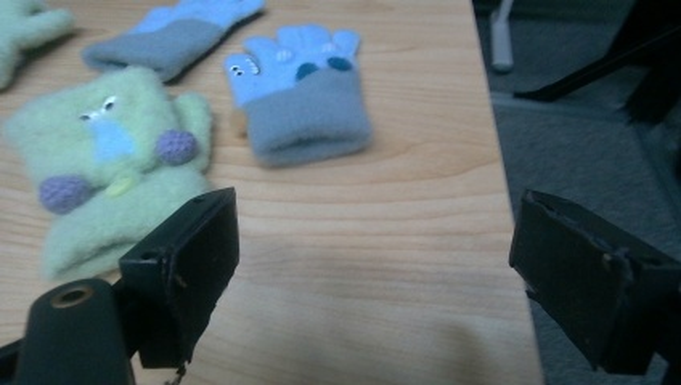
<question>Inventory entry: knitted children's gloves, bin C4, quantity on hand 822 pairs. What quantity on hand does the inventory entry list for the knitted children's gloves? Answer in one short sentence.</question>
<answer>The entry lists 822 pairs on hand.</answer>
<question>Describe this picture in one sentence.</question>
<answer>Fuzzy knitted gloves and mittens lie on a wood-grain table, seen between the dark jaws of a gripper.</answer>
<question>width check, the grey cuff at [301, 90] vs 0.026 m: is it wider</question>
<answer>Yes.</answer>
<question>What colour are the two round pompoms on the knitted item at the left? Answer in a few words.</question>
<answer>Purple.</answer>
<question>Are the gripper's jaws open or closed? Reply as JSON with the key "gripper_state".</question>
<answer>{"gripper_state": "open"}</answer>
